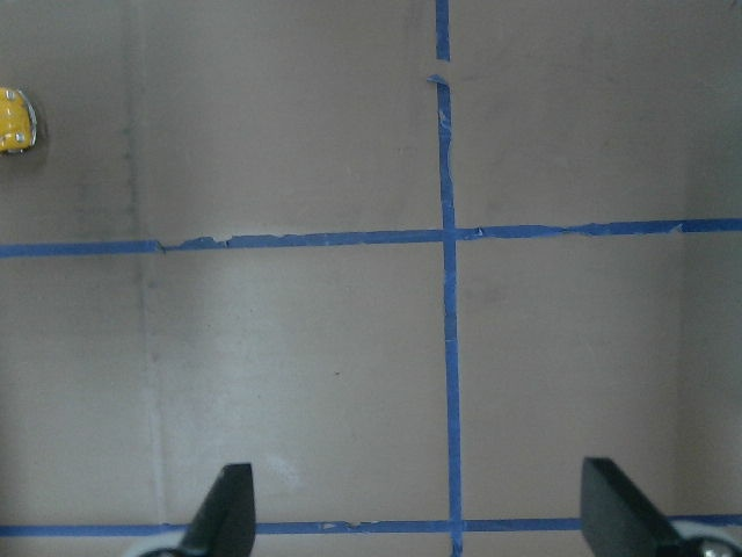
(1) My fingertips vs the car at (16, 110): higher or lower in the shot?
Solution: lower
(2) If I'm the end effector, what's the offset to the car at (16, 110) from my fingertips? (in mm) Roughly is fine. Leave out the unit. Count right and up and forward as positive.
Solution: -291, 165, 272
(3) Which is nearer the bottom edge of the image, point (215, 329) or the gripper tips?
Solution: the gripper tips
